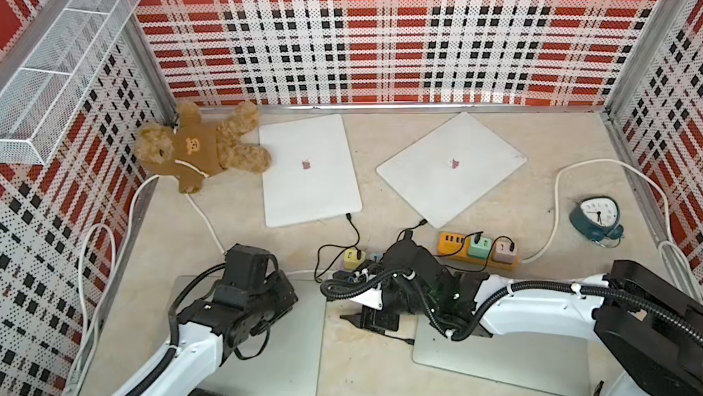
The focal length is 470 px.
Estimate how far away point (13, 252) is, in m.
0.731
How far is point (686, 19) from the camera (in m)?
0.994
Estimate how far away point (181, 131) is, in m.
1.053
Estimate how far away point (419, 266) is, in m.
0.651
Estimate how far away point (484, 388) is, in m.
0.811
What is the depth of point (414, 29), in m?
1.106
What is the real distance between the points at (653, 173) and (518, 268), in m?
0.468
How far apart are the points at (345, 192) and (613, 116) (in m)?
0.766
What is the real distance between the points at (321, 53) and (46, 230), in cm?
67.9
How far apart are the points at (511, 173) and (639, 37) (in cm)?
44.3
